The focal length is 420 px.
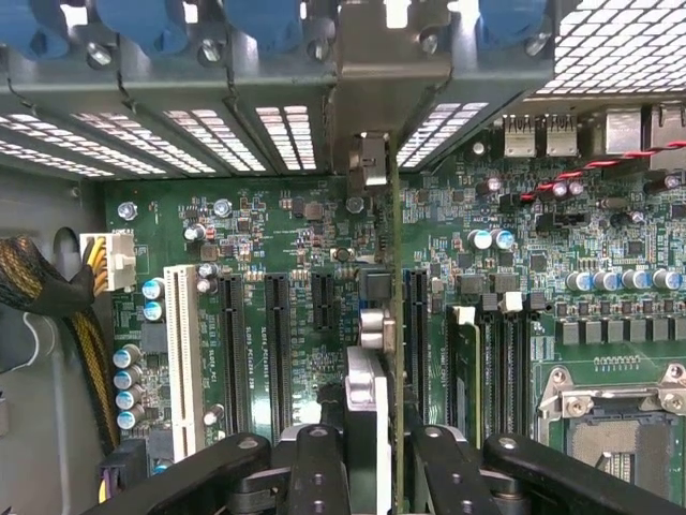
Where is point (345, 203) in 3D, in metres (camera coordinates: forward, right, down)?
(0.189, 0.002, -0.027)

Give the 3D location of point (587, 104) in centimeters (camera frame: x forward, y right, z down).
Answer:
(16.1, 9.5, -6.1)

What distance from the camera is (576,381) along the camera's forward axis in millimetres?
196

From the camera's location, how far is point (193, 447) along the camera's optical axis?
180 mm

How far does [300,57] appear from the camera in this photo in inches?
3.08

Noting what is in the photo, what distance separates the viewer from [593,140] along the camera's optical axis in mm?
171

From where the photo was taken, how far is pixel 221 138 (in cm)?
11.9

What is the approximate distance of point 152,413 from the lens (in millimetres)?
191

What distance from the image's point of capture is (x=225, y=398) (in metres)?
0.19

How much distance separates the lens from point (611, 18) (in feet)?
0.33

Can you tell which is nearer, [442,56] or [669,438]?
[442,56]

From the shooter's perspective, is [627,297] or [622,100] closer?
[622,100]

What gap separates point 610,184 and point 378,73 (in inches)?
6.44

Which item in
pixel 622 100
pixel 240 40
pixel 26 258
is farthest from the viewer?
pixel 622 100

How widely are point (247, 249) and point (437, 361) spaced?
10.1 cm

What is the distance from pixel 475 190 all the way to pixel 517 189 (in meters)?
0.02

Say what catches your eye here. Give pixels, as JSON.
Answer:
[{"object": "gpu", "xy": [367, 398]}]

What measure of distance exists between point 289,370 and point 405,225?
3.31 inches
